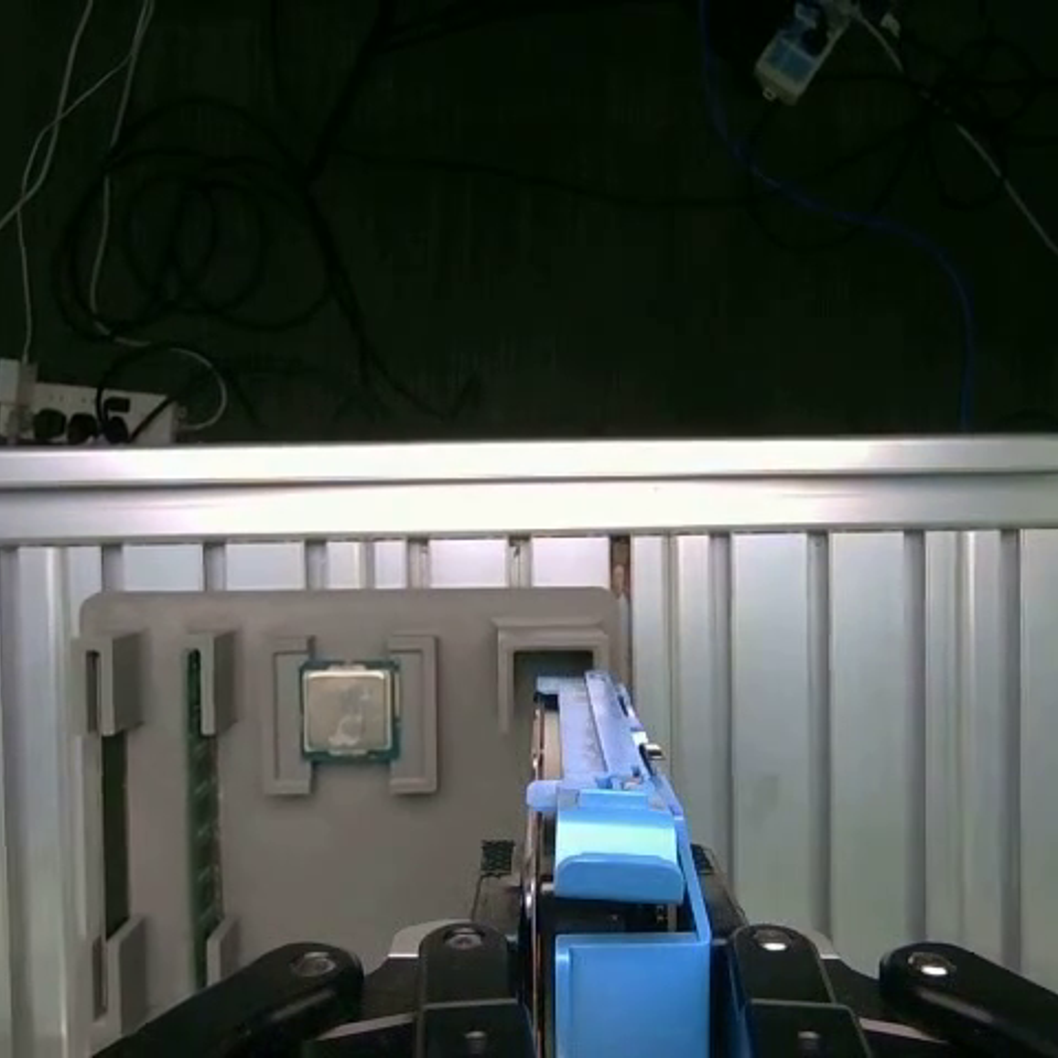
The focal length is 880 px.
What's the grasp width for the processor chip?
Answer:
3.5 cm
Can you tell how far the processor chip is from the camera?
Answer:
32.2 cm
